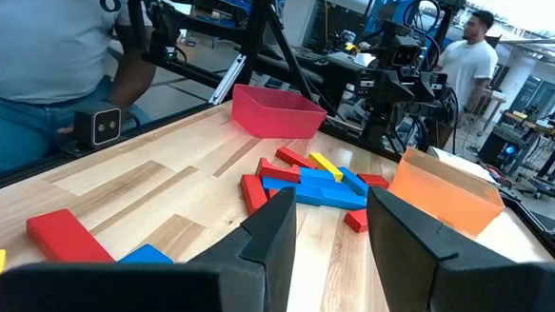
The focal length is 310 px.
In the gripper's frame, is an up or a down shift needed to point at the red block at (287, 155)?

Down

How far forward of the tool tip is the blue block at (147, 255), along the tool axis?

10.4cm

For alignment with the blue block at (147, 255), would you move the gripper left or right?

Left

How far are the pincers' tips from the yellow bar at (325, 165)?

44.8cm

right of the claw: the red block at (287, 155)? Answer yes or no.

No

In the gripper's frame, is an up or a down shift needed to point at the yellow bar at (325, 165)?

Down

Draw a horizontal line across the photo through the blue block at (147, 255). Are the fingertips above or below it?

Above

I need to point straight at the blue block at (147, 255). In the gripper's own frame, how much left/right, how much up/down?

Left 13.6cm, down 11.1cm

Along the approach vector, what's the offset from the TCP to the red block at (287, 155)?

40.5cm

